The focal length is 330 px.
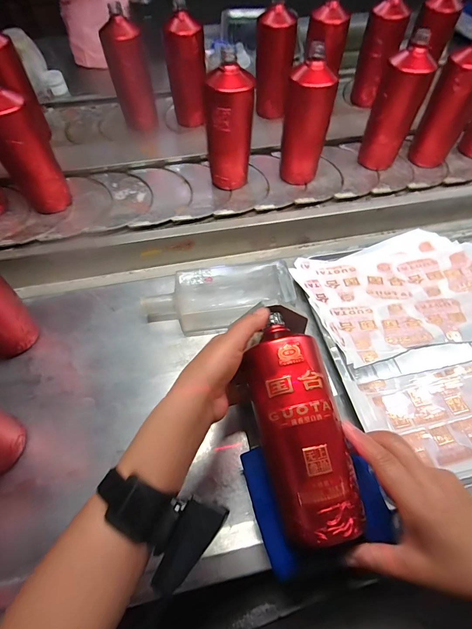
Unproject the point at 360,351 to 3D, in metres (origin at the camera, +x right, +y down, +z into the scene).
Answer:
(0.179, 0.053, 0.472)

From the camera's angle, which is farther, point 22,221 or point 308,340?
point 22,221

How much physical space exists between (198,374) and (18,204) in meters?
0.603

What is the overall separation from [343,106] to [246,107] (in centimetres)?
45.1

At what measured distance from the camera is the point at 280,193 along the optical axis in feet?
2.118

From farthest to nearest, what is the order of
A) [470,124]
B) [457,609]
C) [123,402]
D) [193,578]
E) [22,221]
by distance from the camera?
1. [470,124]
2. [22,221]
3. [123,402]
4. [193,578]
5. [457,609]

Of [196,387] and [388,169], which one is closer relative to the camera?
[196,387]

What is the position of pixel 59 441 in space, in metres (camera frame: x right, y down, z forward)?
(-0.224, 0.161, 0.416)

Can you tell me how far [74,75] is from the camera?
108.5cm

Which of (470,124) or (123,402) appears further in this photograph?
(470,124)

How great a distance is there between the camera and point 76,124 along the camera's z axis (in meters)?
0.828

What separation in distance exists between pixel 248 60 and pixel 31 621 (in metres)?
1.119

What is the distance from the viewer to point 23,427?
1.391 ft

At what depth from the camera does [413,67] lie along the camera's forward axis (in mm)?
551

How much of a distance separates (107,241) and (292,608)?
0.554 meters

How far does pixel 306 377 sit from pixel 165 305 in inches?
10.23

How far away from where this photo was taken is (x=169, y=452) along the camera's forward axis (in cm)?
26.3

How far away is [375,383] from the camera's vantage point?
444 millimetres

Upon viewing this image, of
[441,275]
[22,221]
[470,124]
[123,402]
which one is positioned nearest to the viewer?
[123,402]

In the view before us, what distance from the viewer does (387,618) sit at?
0.895 ft

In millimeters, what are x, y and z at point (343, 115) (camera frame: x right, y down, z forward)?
(282, -522, 858)

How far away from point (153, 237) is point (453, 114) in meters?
0.601

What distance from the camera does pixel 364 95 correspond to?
32.51 inches
